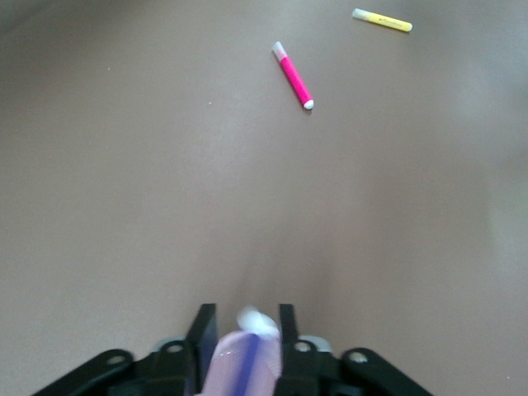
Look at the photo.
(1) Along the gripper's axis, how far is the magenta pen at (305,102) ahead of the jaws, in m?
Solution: 0.288m.
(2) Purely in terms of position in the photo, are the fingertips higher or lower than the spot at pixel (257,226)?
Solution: Lower.
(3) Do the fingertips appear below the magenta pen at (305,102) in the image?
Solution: Yes.
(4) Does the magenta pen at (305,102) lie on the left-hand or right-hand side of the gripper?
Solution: Right.
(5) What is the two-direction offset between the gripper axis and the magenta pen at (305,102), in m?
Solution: Right by 0.063m, up by 0.173m.
